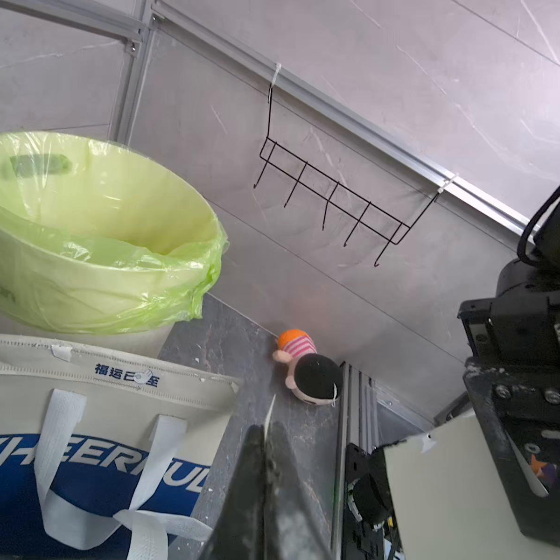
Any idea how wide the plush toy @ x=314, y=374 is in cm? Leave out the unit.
9.4

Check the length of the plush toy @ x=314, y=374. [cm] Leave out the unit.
17.0

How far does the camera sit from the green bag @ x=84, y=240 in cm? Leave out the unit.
26.9

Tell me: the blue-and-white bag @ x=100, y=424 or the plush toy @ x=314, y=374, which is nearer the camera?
blue-and-white bag

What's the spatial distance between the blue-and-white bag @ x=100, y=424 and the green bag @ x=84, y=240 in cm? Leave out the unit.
15.1

